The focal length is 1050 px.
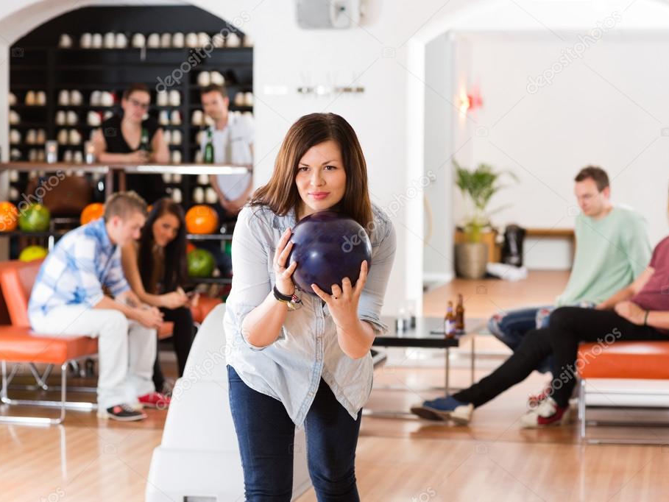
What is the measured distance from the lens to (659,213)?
13179mm

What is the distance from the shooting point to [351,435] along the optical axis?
2263 millimetres

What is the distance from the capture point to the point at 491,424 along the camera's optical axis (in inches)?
200

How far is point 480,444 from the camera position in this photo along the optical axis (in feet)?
15.4

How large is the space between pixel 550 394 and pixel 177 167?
9.05 feet

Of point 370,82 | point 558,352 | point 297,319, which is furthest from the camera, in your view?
point 370,82

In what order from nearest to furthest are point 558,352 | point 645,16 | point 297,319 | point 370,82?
1. point 297,319
2. point 558,352
3. point 370,82
4. point 645,16

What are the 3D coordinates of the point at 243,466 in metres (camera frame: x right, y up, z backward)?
(-0.19, -0.45, -2.23)

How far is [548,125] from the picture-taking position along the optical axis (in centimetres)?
1338

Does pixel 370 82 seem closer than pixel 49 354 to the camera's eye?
No

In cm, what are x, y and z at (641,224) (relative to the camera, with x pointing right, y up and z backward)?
(152, 13, -520)

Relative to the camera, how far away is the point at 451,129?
39.3 ft

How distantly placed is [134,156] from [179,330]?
4.39 ft

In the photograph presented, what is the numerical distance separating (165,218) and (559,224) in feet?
28.4

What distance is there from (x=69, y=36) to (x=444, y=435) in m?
7.31

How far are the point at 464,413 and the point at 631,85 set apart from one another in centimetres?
900

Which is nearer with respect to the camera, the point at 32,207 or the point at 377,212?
the point at 377,212

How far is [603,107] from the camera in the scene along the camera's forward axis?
1324 cm

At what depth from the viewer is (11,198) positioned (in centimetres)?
974

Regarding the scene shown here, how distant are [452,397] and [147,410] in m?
1.56

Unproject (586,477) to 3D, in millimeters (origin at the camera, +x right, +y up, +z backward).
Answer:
(995, -895, -4151)

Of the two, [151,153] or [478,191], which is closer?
[151,153]

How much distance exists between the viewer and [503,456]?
4.47 m
